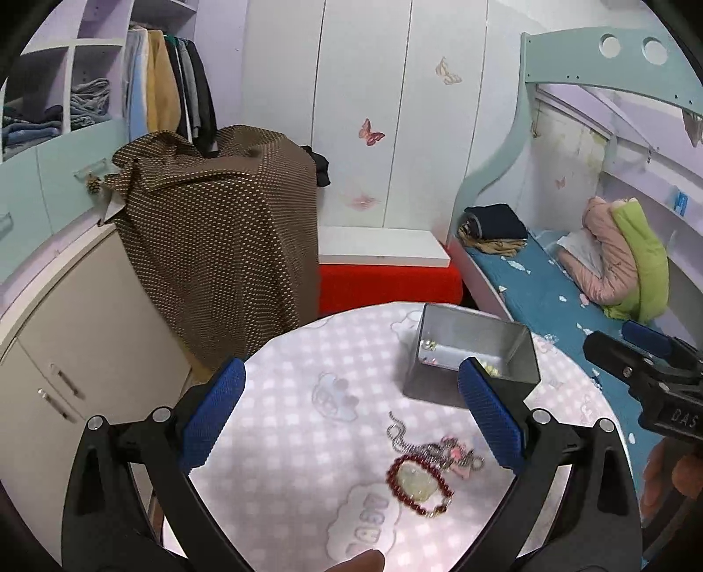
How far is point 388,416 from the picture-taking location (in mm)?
261

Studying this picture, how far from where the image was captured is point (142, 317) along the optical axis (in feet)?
2.118

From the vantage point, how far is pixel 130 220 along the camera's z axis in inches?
20.90

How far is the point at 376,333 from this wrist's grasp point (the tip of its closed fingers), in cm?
23.4

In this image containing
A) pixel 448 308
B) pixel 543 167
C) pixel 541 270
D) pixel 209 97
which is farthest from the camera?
pixel 543 167

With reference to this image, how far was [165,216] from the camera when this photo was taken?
0.545 m

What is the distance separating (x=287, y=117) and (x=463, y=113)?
84.7 centimetres

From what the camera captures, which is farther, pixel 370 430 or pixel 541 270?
pixel 541 270

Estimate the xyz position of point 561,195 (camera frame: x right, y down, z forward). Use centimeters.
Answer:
(132.1, -55.5, 125.8)

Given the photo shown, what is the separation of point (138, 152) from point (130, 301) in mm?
444

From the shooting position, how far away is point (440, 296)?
4.093ft

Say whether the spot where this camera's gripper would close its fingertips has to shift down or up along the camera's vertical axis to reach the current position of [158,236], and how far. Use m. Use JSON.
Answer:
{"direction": "up", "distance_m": 0.158}

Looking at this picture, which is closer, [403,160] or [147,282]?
[147,282]

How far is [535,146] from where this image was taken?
1110mm

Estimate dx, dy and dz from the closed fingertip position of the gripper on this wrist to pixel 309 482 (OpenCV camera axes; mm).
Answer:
(-39, 148, 65)

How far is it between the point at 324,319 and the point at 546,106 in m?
1.630

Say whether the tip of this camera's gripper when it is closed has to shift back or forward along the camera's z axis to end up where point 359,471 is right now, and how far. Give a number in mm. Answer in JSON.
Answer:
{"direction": "forward", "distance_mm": 78}

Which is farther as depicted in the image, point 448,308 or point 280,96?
point 280,96

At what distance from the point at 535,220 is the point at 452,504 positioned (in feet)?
5.569

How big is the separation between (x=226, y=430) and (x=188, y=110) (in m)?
1.087

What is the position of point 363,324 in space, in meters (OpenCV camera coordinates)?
(0.015, 0.057, 0.373)

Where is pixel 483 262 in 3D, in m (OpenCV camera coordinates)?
(0.591, -0.094, 1.108)

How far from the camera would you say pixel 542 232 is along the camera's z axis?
52.28 inches

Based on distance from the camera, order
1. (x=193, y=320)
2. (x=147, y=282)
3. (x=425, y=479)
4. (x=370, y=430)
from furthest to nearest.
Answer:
(x=193, y=320), (x=147, y=282), (x=370, y=430), (x=425, y=479)

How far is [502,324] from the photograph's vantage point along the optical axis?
0.964ft

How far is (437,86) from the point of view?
980 mm

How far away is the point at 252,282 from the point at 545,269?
1.302m
